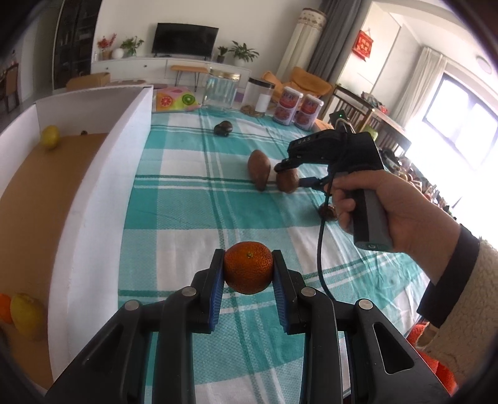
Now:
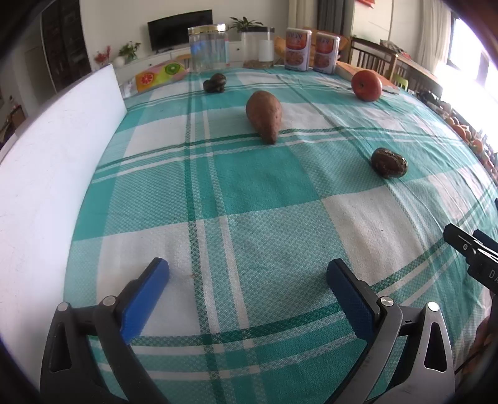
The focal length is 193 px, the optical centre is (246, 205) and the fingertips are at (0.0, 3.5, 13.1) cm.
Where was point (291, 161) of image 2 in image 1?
[272, 203]
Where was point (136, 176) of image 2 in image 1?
[175, 192]
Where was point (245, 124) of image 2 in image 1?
[244, 172]
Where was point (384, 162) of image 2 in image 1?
[326, 212]
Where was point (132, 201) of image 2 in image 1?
[176, 210]
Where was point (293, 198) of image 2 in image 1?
[271, 224]
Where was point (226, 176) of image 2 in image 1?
[236, 206]
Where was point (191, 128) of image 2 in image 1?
[209, 165]
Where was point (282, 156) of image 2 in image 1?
[267, 199]
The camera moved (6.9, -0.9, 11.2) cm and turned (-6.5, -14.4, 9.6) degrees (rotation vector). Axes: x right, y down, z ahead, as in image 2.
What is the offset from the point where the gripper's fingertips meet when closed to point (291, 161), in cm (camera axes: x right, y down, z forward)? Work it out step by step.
In image 1: (272, 203)
Lens distortion: too large to triangulate
Estimated depth ≈ 16.9 cm
Right of the camera ≈ 4.1 cm
Down from the camera ≈ -4.0 cm
Offset = (right, down, depth) - fingertips = (4.1, -4.0, 16.9) - (0.0, 3.5, 13.1) = (4.1, -7.5, 3.8) cm
If I closed now, would that point be between the fingertips? no
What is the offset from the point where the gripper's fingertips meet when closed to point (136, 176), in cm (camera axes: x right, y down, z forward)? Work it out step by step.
In image 1: (175, 192)
Lens distortion: too large to triangulate
Estimated depth ≈ 16.3 cm
Right of the camera ≈ -10.7 cm
Down from the camera ≈ -2.9 cm
Offset = (right, down, depth) - fingertips = (-10.7, -2.9, 16.3) - (0.0, 3.5, 13.1) = (-10.7, -6.4, 3.2) cm
If I closed now, would that point be between the fingertips? no
